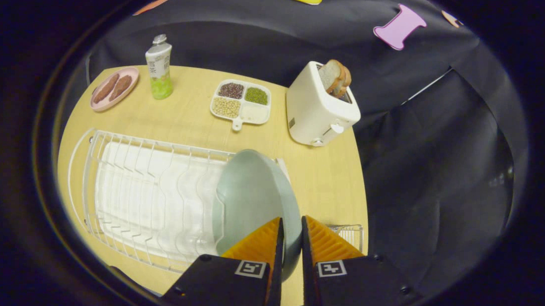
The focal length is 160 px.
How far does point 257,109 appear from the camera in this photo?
17.72 inches

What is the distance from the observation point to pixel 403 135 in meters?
0.598

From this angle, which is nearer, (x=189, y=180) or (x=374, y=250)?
(x=189, y=180)

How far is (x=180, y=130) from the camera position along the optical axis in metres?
0.346

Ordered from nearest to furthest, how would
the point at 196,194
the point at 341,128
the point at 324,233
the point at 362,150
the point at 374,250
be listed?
the point at 324,233, the point at 196,194, the point at 341,128, the point at 374,250, the point at 362,150

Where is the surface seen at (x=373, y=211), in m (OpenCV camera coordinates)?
(0.527, 0.362, 0.673)

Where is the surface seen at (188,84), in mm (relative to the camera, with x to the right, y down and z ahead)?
(-288, -258, 430)

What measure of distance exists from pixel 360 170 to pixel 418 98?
582mm

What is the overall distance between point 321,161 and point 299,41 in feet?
1.601

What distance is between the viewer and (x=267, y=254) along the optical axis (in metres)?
0.081

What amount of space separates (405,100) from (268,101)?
729 mm

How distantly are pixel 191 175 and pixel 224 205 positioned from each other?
0.349 feet

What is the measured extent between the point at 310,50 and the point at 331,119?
0.365 m

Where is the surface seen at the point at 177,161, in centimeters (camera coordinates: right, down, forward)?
(-20.6, 2.0, 30.0)

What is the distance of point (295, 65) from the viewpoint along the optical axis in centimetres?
52.4

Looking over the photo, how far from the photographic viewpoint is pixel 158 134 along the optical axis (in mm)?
315

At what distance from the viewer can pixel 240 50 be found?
459 mm

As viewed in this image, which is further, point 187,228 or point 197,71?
point 197,71

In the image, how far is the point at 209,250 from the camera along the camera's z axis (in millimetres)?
234

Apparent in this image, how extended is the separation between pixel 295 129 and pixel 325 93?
0.429ft

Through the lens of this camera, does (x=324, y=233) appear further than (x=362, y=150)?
No

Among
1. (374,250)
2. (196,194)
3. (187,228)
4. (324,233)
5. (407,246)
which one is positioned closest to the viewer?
(324,233)

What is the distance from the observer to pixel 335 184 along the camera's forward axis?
43.6cm
